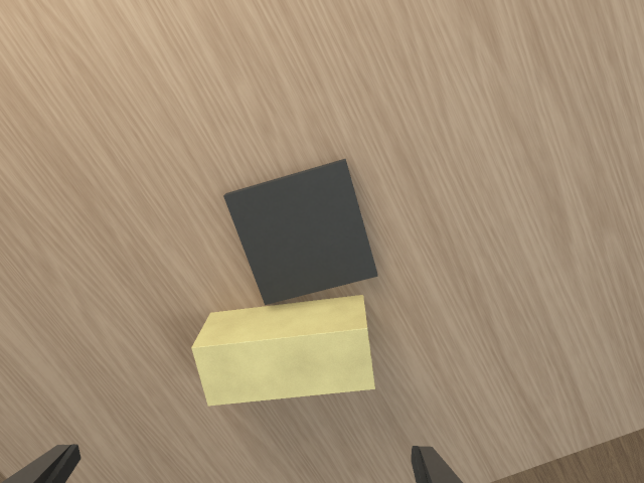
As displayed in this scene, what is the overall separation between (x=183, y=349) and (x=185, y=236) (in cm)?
10.5

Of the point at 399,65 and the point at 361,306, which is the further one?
the point at 361,306

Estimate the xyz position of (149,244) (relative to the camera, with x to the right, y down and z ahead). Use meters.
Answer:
(-0.137, 0.002, 0.355)

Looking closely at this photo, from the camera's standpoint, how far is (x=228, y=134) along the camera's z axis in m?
0.324

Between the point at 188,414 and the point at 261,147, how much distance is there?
25.5 centimetres

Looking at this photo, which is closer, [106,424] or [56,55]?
[56,55]

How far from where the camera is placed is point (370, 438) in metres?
0.415

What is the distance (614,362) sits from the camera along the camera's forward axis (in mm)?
379

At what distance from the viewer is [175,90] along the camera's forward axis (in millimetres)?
315

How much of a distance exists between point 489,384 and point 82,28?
1.376 ft

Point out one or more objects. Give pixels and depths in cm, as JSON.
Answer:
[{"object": "block", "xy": [285, 351], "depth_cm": 32.4}, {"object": "tile", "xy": [303, 232], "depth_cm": 33.9}]

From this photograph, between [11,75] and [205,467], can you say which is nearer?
[11,75]

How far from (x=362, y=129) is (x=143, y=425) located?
1.095 feet

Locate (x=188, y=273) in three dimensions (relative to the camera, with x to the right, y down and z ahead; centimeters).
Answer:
(-10.8, 2.6, 36.3)

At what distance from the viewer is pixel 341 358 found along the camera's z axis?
324mm

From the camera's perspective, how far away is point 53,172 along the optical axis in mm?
338

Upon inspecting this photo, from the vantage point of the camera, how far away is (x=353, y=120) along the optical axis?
0.318 metres

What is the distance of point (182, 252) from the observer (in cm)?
35.7
